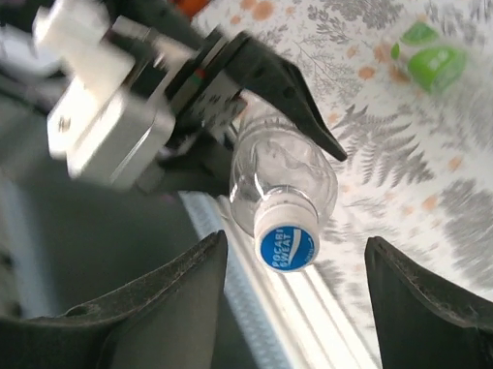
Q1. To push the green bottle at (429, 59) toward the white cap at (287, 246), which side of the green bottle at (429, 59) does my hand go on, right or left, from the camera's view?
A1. right

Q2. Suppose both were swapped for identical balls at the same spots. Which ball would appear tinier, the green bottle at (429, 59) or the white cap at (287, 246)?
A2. the green bottle

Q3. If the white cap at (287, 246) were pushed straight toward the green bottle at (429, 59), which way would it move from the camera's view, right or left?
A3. right

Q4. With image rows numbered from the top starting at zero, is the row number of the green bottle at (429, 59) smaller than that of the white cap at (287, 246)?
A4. yes

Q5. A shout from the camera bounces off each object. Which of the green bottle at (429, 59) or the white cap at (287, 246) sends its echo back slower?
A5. the green bottle

